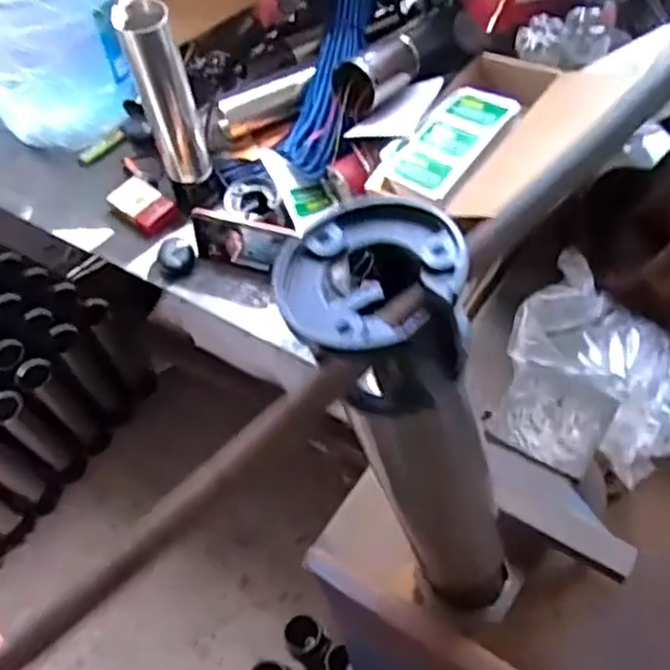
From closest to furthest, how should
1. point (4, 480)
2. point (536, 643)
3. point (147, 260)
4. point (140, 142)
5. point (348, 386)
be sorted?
point (348, 386) → point (536, 643) → point (147, 260) → point (140, 142) → point (4, 480)

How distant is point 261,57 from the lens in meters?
1.262

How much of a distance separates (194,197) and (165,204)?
0.066 meters

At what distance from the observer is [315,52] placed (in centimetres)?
116.7

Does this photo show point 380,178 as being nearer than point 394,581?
No

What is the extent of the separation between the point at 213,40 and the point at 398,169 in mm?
389

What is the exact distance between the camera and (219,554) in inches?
56.42

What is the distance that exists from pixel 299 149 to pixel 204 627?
906 millimetres

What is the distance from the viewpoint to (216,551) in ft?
4.695

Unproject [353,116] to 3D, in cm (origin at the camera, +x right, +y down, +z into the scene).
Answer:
(2.7, -30.6, 105.9)

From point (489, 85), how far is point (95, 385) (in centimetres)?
95.9

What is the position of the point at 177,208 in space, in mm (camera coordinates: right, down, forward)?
(-225, -180, 1093)

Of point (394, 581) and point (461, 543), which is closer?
point (461, 543)

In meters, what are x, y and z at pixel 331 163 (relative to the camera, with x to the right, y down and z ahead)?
(-0.004, -0.244, 1.074)

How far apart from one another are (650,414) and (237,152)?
72.8 centimetres

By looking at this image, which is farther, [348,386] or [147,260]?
[147,260]

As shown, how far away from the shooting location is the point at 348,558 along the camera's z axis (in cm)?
72.1

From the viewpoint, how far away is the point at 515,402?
0.624 m

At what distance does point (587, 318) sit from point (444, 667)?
1.363 ft

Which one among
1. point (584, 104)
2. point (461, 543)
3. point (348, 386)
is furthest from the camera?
point (584, 104)

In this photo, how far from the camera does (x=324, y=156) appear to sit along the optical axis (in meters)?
1.081

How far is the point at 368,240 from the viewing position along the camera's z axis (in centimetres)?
30.2

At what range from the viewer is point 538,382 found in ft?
2.072
